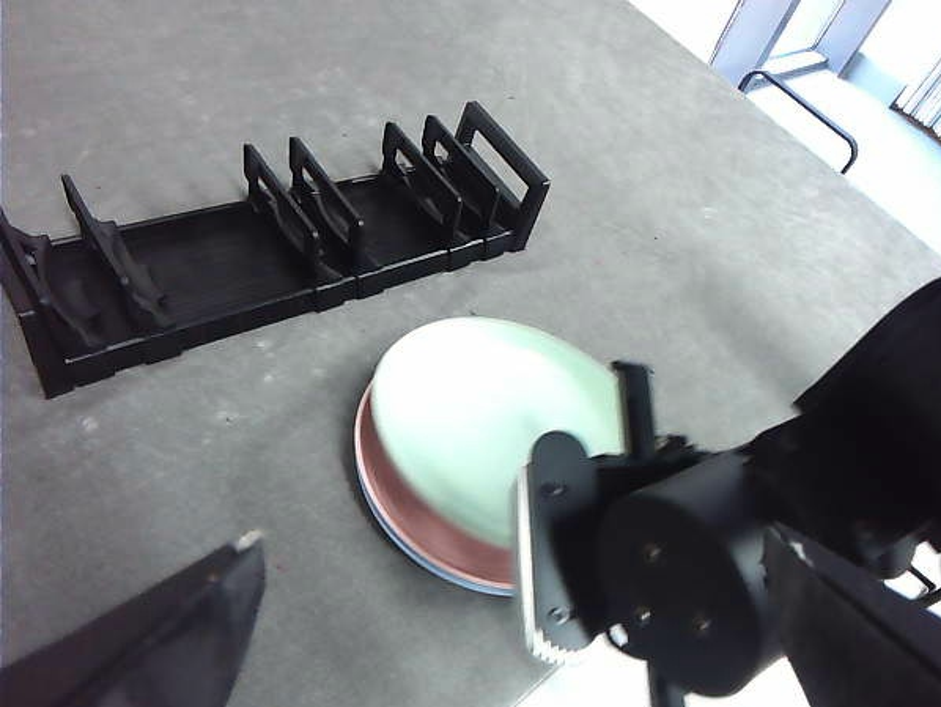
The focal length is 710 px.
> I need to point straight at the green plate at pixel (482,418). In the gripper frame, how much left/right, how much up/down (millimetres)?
24 mm left; 129 mm down
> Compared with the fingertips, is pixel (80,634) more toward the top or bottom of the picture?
bottom
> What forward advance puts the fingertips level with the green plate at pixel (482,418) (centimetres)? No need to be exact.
~35 cm
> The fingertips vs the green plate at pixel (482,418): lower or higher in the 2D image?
lower
